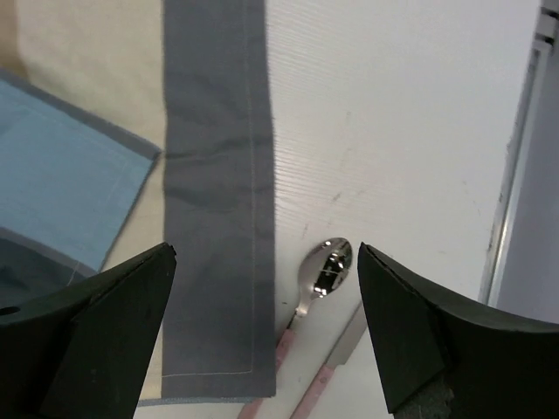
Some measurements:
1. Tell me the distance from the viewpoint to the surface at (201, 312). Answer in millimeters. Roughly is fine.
306 mm.
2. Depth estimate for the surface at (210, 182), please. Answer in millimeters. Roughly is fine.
304 mm.
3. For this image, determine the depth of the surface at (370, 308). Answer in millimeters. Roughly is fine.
131 mm.
